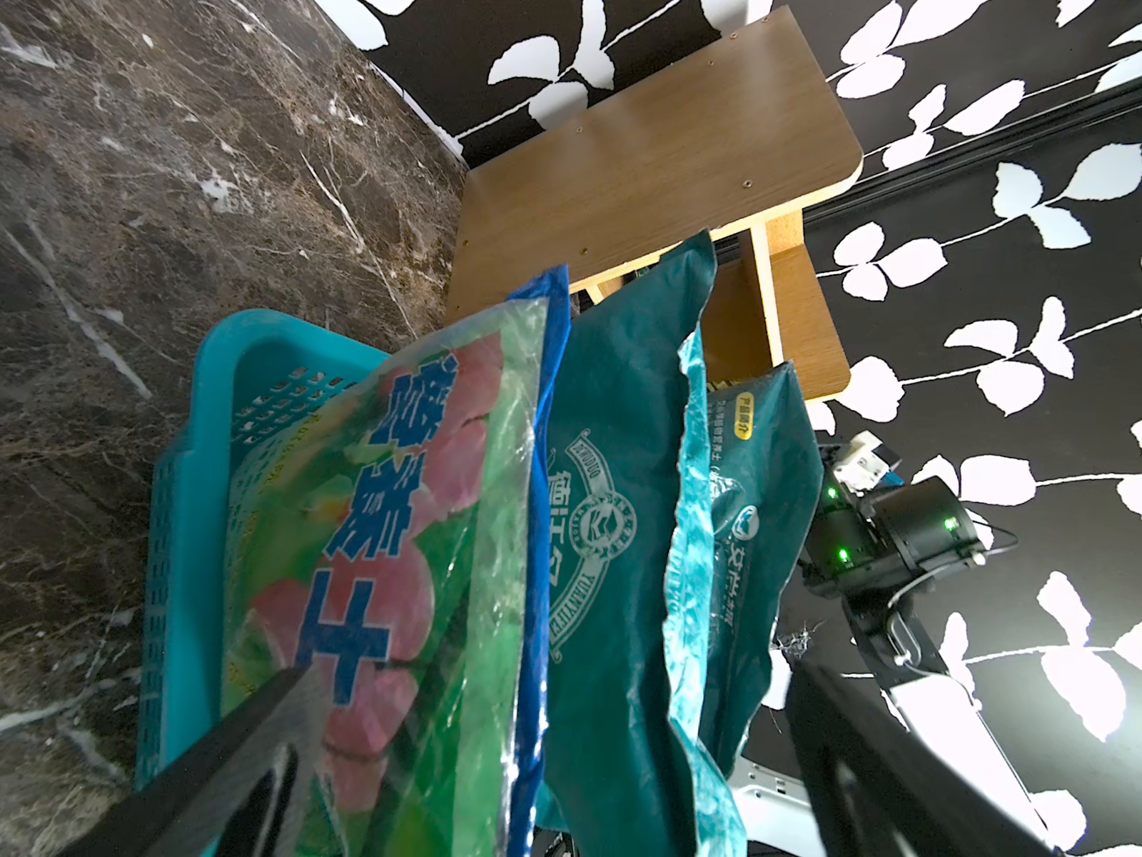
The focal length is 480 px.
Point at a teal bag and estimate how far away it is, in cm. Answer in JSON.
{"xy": [764, 448], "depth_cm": 24.8}
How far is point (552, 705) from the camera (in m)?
0.146
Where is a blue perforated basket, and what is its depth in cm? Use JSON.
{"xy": [273, 364], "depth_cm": 21.6}
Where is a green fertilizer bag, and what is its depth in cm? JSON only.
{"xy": [635, 787], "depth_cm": 12.8}
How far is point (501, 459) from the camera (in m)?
0.119
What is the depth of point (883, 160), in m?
0.793
